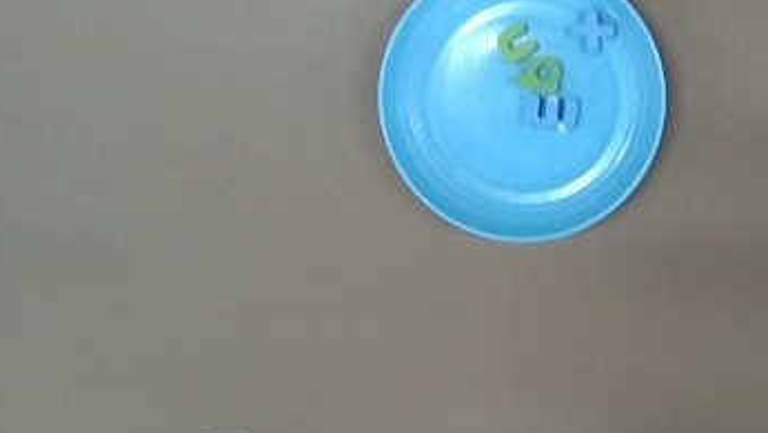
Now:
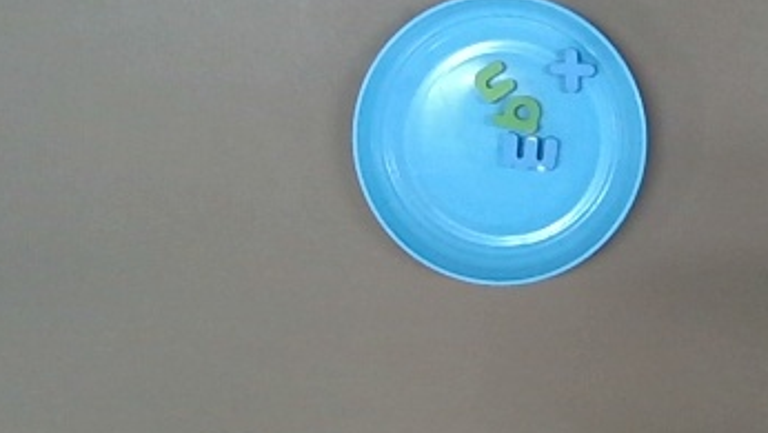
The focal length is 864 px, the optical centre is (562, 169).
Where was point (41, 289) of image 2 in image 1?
[75, 247]
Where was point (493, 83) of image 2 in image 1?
[515, 44]
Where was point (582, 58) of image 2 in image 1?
[602, 19]
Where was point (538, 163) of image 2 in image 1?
[559, 122]
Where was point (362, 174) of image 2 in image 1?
[388, 133]
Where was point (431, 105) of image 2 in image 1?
[454, 66]
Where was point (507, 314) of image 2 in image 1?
[528, 270]
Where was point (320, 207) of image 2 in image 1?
[346, 166]
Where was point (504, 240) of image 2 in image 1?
[527, 198]
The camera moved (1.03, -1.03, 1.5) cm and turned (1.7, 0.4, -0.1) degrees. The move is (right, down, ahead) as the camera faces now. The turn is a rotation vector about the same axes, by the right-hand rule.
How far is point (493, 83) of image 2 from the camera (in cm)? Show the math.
In image 1: (515, 44)
Lens distortion: small
Without the rotation = (515, 44) rotated by (-1.7, -0.4, 0.1) degrees = (509, 70)
Shift in x = 509 − 493 = 16 px
Pixels from centre = 509 − 562 = -53 px
Depth = (focal length × move right − pixels from centre × move ahead) ÷ shift = (864 × 1.03 − (-53) × 1.5) ÷ 16 = (889.92 − (-79.5)) ÷ 16 = 969.42 ÷ 16 = 60.6 cm
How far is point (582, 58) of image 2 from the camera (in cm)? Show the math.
In image 1: (602, 19)
Lens distortion: small
Without the rotation = (602, 19) rotated by (-1.7, -0.4, 0.1) degrees = (596, 45)
Shift in x = 596 − 582 = 14 px
Pixels from centre = 596 − 562 = 34 px
Depth = (focal length × move right − pixels from centre × move ahead) ÷ shift = (864 × 1.03 − 34 × 1.5) ÷ 14 = (889.92 − 51) ÷ 14 = 838.92 ÷ 14 = 59.9 cm
